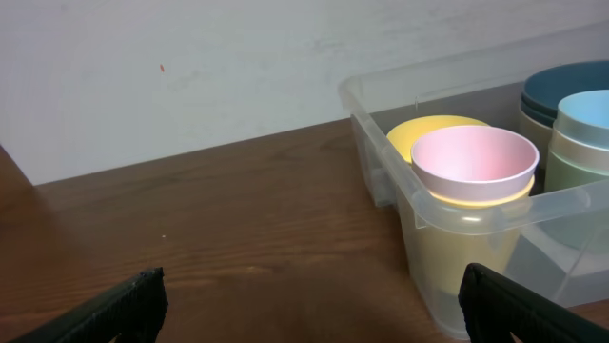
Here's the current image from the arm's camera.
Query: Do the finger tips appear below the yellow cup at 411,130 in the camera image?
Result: yes
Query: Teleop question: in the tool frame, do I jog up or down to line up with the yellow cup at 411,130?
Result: down
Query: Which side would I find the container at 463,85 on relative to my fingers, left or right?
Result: right
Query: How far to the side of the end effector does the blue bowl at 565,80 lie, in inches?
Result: right by 11.8
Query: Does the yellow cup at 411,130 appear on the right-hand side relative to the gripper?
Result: yes
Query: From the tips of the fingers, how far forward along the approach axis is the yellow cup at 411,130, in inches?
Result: 11.9
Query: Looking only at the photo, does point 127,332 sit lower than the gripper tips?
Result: yes
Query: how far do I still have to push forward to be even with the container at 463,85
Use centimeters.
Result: 31.8
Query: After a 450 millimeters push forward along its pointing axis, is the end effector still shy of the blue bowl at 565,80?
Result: no
